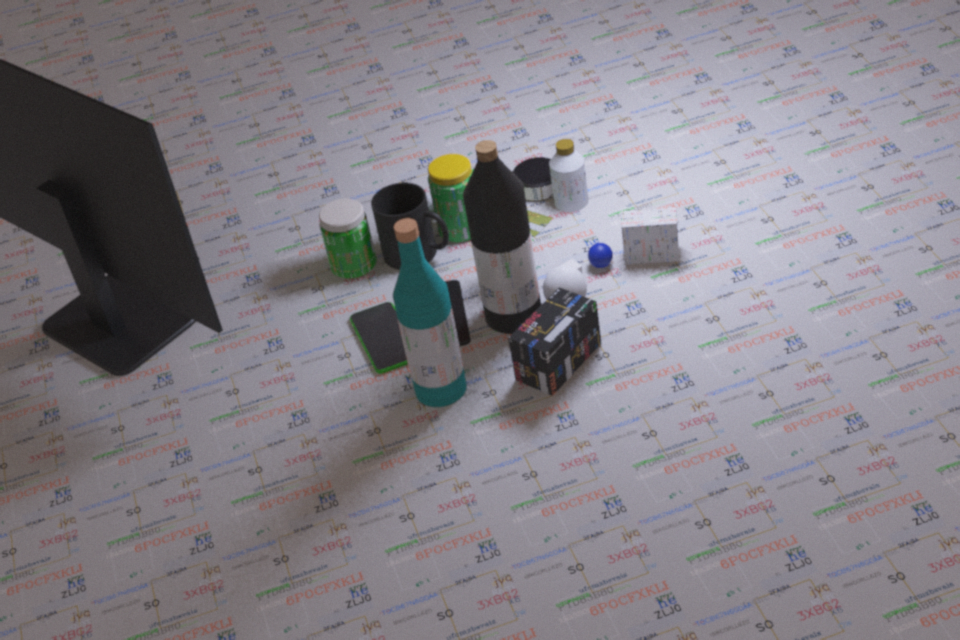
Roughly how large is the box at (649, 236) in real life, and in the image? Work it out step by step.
True span ≈ 8.3 cm
Edge pixels: (622, 238), (677, 234)
Apparent span = √((677 − 622)² + (238 − 234)²) = 55 px
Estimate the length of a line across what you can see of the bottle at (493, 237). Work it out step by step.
True span ≈ 8.6 cm
Edge pixels: (471, 241), (530, 231)
Apparent span = √((530 − 471)² + (241 − 231)²) = 60 px
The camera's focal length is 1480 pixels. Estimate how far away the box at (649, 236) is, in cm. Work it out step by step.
Distance from the camera = focal length × true span ÷ apparent span = 1480 × 8.3 ÷ 55 = 223.3 cm
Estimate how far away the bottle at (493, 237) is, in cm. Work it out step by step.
Distance from the camera = focal length × true span ÷ apparent span = 1480 × 8.6 ÷ 60 = 212.1 cm
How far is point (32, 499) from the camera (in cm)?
209.6
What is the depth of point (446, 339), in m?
2.049
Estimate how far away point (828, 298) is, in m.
2.178
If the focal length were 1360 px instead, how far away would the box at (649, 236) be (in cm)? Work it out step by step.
Distance from the camera = focal length × true span ÷ apparent span = 1360 × 8.3 ÷ 55 = 205.2 cm
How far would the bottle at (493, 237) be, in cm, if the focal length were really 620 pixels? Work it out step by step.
Distance from the camera = focal length × true span ÷ apparent span = 620 × 8.6 ÷ 60 = 88.9 cm
